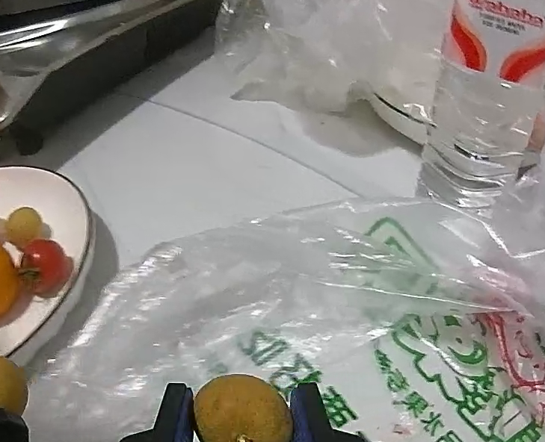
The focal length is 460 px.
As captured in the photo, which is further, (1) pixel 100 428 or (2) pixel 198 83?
(2) pixel 198 83

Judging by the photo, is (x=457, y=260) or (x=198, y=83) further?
(x=198, y=83)

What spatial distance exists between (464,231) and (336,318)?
0.076 metres

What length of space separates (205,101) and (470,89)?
0.827ft

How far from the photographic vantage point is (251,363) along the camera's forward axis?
206mm

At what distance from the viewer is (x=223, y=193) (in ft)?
1.001

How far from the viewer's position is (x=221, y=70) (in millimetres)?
467

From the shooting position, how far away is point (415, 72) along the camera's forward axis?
1.024 ft

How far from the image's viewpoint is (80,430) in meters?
0.169

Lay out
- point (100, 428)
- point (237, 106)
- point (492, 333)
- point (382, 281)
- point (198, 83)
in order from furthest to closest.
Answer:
point (198, 83) > point (237, 106) > point (382, 281) > point (492, 333) > point (100, 428)

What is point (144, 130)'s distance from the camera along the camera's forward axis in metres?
0.371

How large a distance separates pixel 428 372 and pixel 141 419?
0.135 metres

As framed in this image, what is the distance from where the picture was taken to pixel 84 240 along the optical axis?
0.722ft

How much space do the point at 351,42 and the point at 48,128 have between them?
0.255 m

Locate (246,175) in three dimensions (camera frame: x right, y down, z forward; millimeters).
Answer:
(-18, -32, 321)

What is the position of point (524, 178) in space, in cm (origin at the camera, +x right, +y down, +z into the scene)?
(12.4, -2.4, 20.1)

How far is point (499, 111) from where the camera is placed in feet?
0.725
